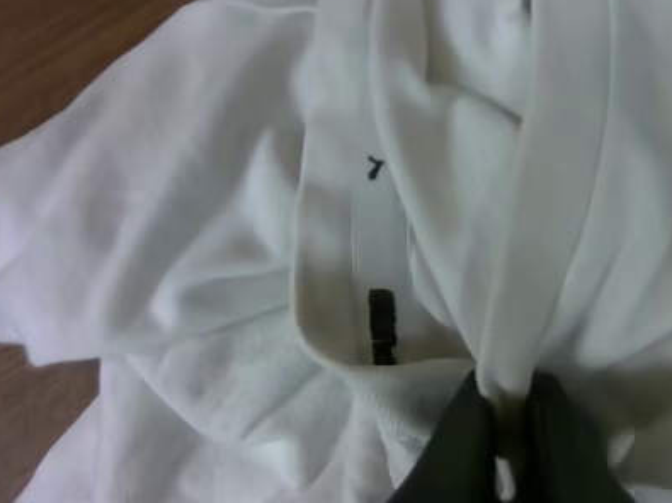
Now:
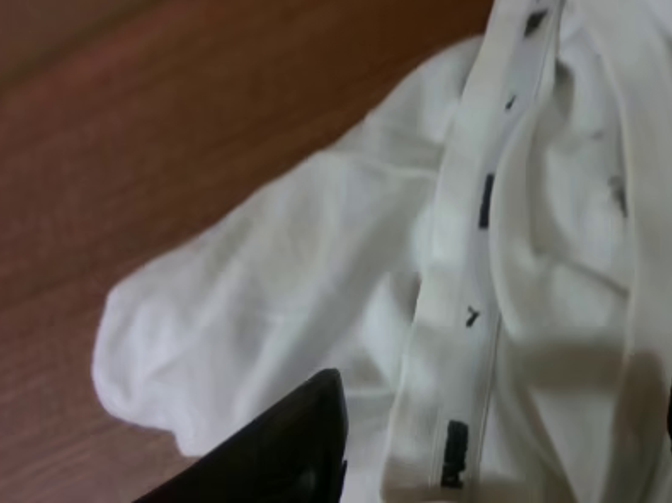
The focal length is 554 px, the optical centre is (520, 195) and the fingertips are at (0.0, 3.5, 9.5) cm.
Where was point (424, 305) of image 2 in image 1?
[311, 160]
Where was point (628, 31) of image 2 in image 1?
out of view
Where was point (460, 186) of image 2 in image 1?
[343, 16]
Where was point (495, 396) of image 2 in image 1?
[416, 252]
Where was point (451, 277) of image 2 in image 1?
[340, 125]
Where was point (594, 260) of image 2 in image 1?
[499, 86]
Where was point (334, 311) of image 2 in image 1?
[201, 180]
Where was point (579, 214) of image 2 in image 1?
[482, 32]
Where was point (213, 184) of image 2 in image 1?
[76, 69]
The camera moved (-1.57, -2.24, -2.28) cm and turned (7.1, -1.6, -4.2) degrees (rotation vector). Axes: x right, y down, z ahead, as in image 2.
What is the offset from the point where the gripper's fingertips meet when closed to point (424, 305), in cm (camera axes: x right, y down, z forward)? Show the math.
Same point in image 1: (311, 160)
Lens distortion: small
With the camera's turn undone = (311, 160) rotated by (-7.1, 1.6, 4.2) degrees = (329, 214)
Shift in x = 329 - 424 = -95 px
Pixels from centre = 329 - 520 = -191 px
Depth = (focal length * move right - pixels from centre * move ahead) / shift = (554 * (-1.57) - (-191) * (-2.28)) / (-95) = (-869.78 - 435.48) / (-95) = -1305.26 / (-95) = 13.7 cm
Right of the camera = (x - centre x) * depth / focal length = (424 - 520) * 13.7 / 554 = -2.4 cm
Down from the camera = (y - centre y) * depth / focal length = (305 - 195) * 13.7 / 554 = 2.7 cm
Offset = (right, down, depth) - fingertips = (-2.4, 2.7, 13.7) - (0.0, 3.5, 9.5) = (-2.4, -0.8, 4.2) cm
Is that point where the fingertips would close? no
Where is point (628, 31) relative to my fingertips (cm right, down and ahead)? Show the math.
Same point in image 1: out of view, so can't triangulate
Estimated depth ≈ 14.2 cm
Right of the camera = (x - centre x) * depth / focal length = (628 - 520) * 14.2 / 554 = 2.8 cm
Down from the camera = (y - centre y) * depth / focal length = (31 - 195) * 14.2 / 554 = -4.2 cm
Offset = (right, down, depth) - fingertips = (2.8, -4.2, 14.2) - (0.0, 3.5, 9.5) = (2.8, -7.7, 4.7) cm
Is that point where the fingertips would close? no
